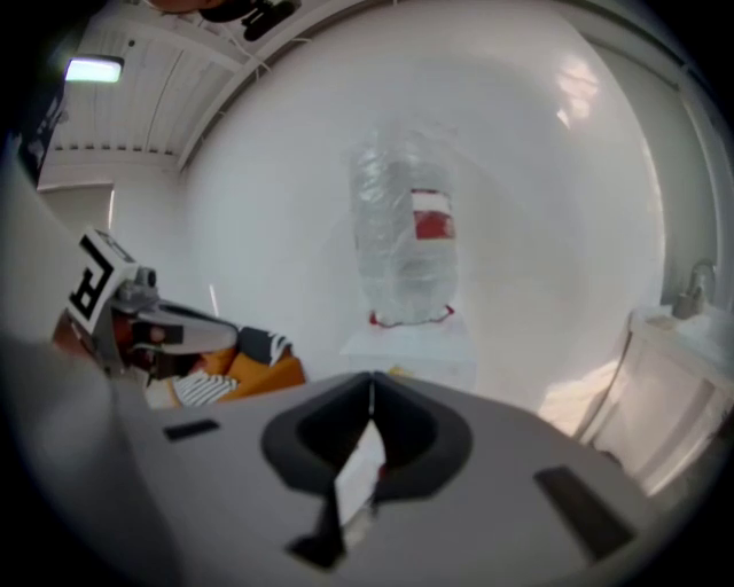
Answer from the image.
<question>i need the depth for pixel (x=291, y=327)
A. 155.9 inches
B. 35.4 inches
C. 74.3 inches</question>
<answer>B</answer>
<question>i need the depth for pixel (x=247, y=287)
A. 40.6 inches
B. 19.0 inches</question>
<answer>A</answer>
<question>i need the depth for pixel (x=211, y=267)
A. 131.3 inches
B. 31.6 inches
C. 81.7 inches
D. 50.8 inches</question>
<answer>D</answer>
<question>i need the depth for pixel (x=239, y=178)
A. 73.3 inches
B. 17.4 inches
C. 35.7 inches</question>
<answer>C</answer>
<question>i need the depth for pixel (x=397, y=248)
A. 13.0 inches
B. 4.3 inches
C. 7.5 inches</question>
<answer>A</answer>
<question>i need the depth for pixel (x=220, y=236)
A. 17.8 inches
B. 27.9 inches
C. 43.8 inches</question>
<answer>C</answer>
